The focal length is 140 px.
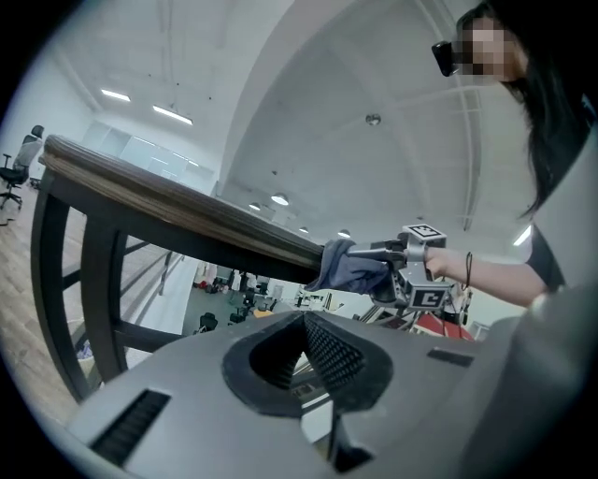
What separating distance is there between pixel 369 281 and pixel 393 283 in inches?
1.92

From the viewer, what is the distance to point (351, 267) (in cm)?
26.4

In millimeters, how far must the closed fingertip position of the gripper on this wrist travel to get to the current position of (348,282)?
176

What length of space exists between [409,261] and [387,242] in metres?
0.06

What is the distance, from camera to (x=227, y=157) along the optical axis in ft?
7.89

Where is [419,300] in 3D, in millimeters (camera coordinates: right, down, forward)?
(197, 103, 190)

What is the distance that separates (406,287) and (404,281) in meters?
0.01

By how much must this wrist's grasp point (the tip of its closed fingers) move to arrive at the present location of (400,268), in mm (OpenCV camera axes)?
(178, 2, 127)

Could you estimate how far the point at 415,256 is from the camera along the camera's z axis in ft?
0.71

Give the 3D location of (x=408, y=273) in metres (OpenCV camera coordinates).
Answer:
(0.183, 0.058, 0.209)

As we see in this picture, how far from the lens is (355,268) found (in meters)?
0.26

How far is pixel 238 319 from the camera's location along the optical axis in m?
4.74

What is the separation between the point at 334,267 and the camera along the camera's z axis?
0.903 ft

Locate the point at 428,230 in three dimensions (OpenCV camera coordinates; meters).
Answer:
(0.264, -0.020, 0.240)

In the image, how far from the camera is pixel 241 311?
17.605ft

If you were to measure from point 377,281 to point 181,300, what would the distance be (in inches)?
70.17

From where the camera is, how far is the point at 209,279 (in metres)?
6.75

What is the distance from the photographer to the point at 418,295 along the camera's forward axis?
18.8 cm

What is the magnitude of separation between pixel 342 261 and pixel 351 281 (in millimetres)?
43

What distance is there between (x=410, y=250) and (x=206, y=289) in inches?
345.95
